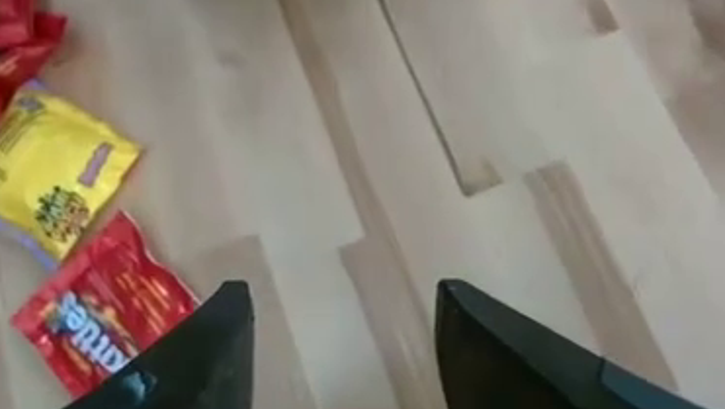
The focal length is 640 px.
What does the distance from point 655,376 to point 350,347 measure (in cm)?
11.4

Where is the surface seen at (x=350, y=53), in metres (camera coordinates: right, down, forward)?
(-0.006, -0.069, 0.292)

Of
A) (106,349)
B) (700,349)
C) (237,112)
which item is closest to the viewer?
(700,349)

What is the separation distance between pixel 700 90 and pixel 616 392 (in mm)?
232

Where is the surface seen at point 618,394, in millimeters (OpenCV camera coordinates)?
(28, 21, 72)

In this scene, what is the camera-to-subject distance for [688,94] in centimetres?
26.7

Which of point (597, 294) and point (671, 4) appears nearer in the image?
point (597, 294)

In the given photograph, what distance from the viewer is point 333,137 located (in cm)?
28.4

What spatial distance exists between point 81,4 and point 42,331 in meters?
0.169

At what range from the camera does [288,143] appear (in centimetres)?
28.6

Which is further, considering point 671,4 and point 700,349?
point 671,4

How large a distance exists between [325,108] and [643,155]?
0.133 m

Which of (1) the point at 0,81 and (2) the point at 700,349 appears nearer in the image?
(2) the point at 700,349

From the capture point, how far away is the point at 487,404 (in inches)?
3.55

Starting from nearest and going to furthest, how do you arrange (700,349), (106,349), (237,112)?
(700,349), (106,349), (237,112)

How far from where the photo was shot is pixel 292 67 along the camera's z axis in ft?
0.967

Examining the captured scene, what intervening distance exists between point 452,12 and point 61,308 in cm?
21.9

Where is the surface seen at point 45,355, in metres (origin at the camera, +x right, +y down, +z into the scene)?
(-0.140, 0.067, 0.268)

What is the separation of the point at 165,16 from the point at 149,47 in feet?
0.059

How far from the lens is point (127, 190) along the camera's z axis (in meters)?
0.291

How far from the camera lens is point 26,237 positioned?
0.282 metres

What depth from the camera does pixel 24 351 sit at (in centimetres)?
27.9

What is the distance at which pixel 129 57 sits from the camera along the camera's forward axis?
30.8cm
